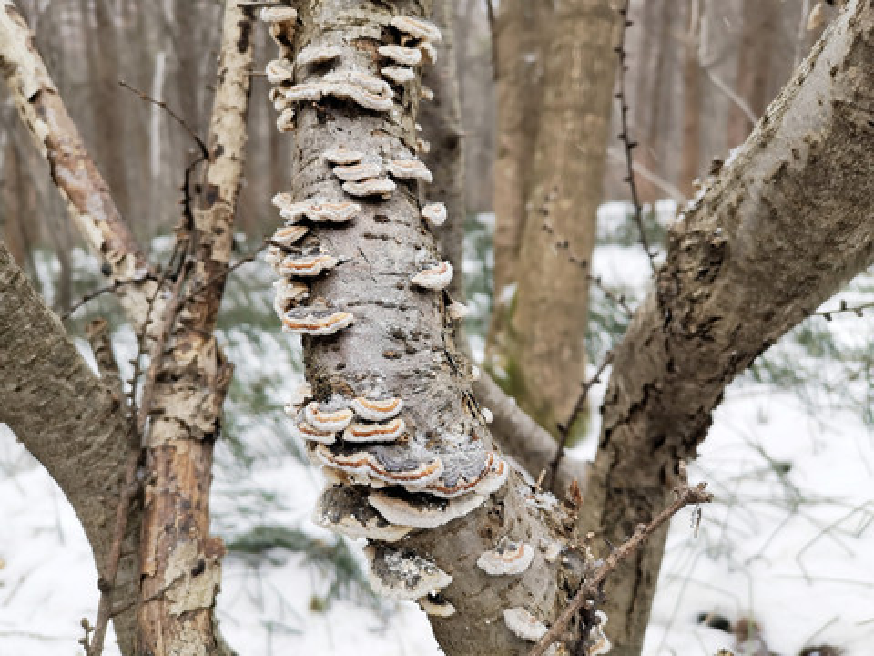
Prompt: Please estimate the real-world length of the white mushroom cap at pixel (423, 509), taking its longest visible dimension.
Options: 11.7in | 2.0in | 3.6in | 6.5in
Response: 2.0in

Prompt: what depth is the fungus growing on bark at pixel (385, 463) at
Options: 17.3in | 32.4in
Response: 17.3in

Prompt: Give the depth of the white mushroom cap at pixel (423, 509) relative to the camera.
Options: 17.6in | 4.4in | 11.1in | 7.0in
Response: 17.6in

